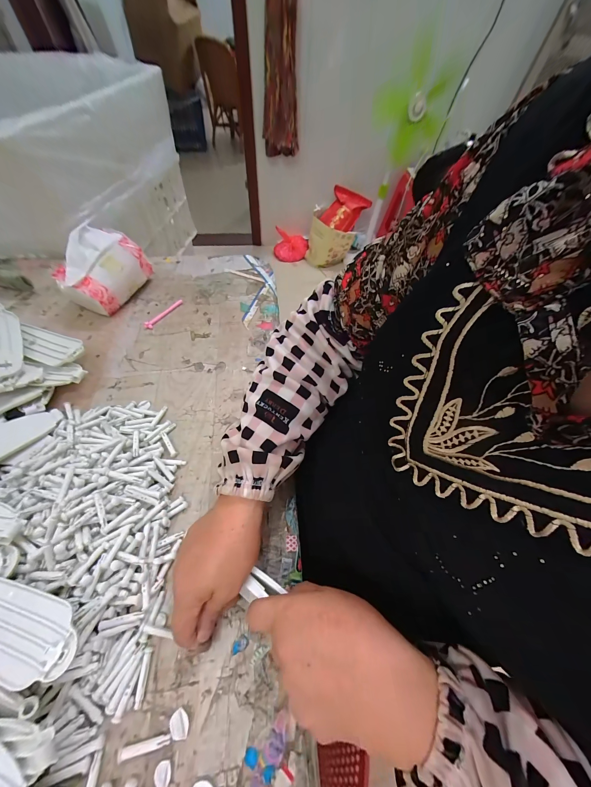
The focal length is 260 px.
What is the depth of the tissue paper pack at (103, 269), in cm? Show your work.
Endpoints: (70, 233), (133, 295)
Real size ≈ 15.6 cm
Size in the image = sqrt((133 - 70)^2 + (295 - 233)^2) = 88 px
Depth = focal length * real size / size in the image = 260 * 15.6 / 88 = 46.1 cm
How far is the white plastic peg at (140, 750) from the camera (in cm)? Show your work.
Endpoints: (117, 756), (170, 739)
Real size ≈ 4.7 cm
Size in the image = sqrt((170 - 117)^2 + (756 - 739)^2) = 56 px
Depth = focal length * real size / size in the image = 260 * 4.7 / 56 = 21.8 cm
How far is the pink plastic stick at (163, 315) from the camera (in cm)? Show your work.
Endpoints: (144, 328), (183, 301)
Real size ≈ 8.5 cm
Size in the image = sqrt((183 - 144)^2 + (328 - 301)^2) = 47 px
Depth = focal length * real size / size in the image = 260 * 8.5 / 47 = 47.0 cm
